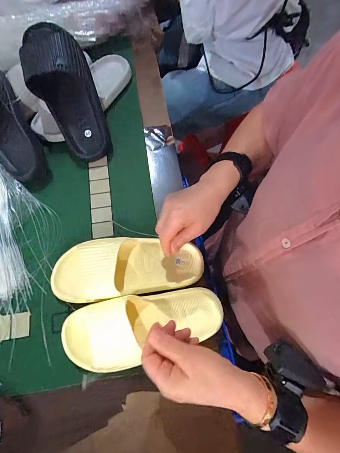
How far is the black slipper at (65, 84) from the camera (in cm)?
48.8
